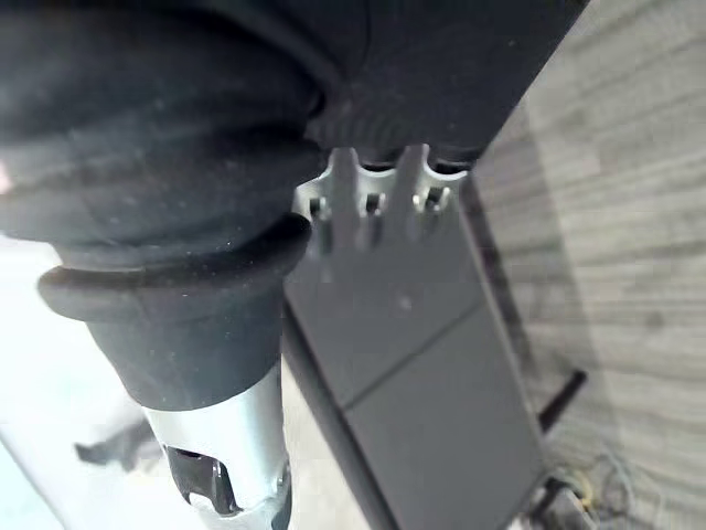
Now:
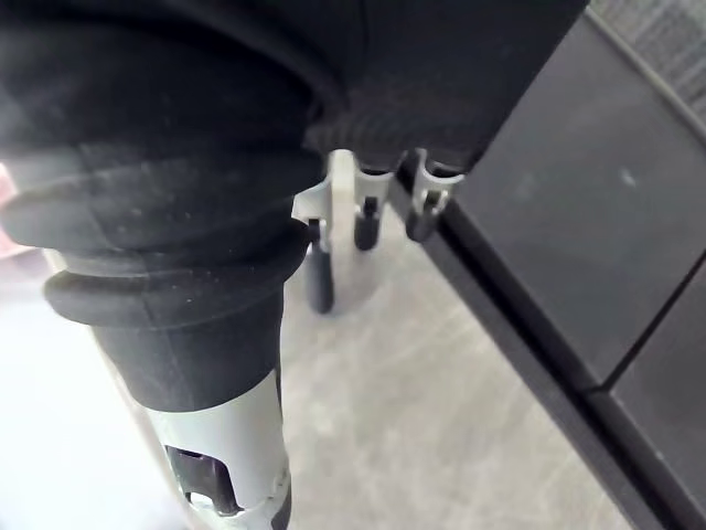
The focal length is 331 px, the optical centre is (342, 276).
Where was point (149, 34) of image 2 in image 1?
on the gripper
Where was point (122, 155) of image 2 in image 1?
on the gripper
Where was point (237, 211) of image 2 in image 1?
on the gripper
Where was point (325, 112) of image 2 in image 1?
on the gripper
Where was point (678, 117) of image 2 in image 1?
[462, 260]
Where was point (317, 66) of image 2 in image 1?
on the gripper
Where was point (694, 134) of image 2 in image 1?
[466, 271]
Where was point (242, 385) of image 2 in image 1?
on the gripper
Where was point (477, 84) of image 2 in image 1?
on the gripper
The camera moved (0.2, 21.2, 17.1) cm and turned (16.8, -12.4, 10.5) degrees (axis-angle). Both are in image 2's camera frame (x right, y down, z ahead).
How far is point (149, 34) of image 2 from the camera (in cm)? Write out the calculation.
Same point in image 1: it moves with the camera, so can't triangulate
Depth by eye ~ 3.6 cm
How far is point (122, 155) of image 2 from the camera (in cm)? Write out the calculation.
Same point in image 1: it moves with the camera, so can't triangulate
Depth by eye ~ 4.0 cm
